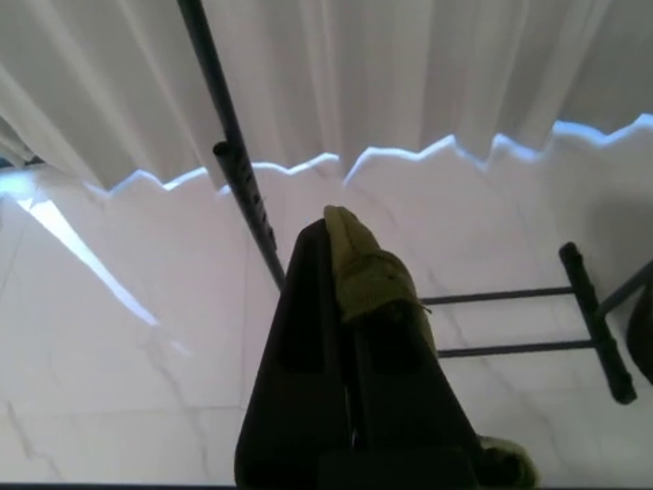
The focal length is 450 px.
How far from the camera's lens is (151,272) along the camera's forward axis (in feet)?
4.265

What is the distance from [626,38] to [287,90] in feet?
2.792

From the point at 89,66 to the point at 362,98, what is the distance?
72.6cm

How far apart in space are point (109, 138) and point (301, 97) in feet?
2.048

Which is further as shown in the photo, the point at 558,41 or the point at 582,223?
the point at 582,223

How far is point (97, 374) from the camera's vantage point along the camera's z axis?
1151 millimetres

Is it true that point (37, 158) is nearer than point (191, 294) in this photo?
No

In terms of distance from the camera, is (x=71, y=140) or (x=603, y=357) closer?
(x=603, y=357)

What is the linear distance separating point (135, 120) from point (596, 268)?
1.341m

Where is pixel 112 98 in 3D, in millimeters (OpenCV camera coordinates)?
(-590, -404, 1173)

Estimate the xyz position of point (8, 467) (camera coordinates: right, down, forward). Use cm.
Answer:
(-78.8, 55.4, 102.6)

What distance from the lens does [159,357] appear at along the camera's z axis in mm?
1169

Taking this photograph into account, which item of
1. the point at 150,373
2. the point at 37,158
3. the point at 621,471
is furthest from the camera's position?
the point at 37,158

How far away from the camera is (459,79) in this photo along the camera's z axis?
1.223 m

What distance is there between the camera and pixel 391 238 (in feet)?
4.273

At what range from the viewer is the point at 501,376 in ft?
3.586

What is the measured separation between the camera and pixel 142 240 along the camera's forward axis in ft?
4.458

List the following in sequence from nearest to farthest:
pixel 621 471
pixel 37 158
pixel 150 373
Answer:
pixel 621 471 → pixel 150 373 → pixel 37 158

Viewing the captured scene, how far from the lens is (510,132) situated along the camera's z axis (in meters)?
1.384

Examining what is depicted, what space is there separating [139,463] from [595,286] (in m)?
1.230

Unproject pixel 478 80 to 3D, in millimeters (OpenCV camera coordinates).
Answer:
(405, -439, 1211)

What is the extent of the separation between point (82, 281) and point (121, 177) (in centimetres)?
38.0

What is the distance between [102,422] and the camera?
1083mm
